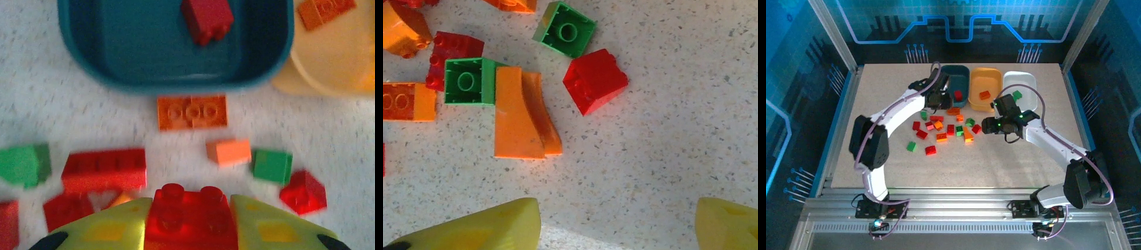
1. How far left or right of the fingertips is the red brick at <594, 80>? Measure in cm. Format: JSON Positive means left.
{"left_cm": 1.4}
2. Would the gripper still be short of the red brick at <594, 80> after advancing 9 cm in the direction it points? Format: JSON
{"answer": true}
